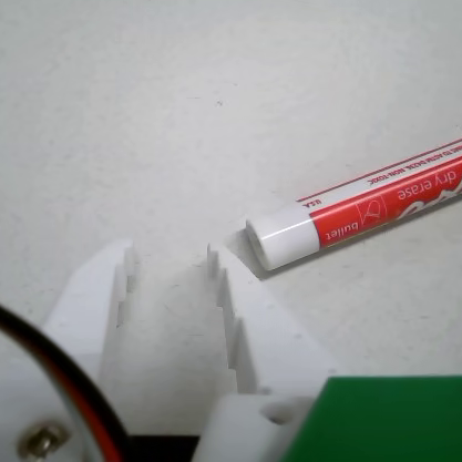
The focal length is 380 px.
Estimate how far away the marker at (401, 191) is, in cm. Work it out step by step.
True size ~ 1.7 cm
Edge pixels: (391, 165), (410, 213)
Size in the image = sqrt((410 - 391)**2 + (213 - 165)**2) = 52 px
Distance = focal length * true size / size in the image = 380 * 1.7 / 52 = 12.4 cm
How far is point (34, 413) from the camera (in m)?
0.07
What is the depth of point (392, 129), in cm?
13.9
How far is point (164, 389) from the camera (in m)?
0.13
